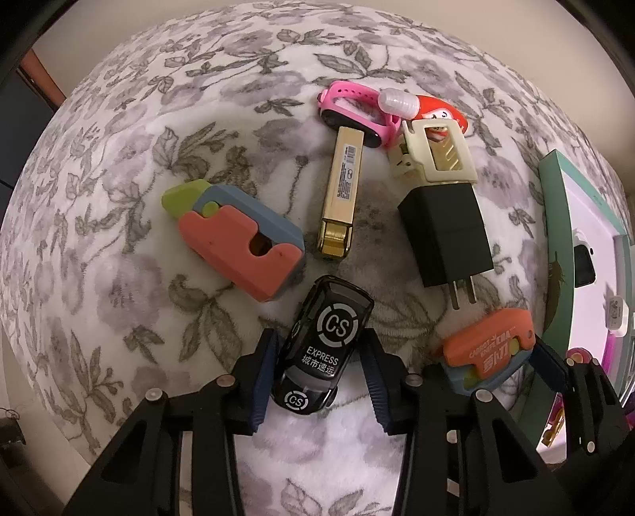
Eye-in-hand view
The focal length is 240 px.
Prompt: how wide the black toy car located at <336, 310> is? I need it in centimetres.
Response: Approx. 2.9 cm.

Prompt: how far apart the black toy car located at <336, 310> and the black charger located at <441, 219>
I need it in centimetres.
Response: Approx. 7.0 cm.

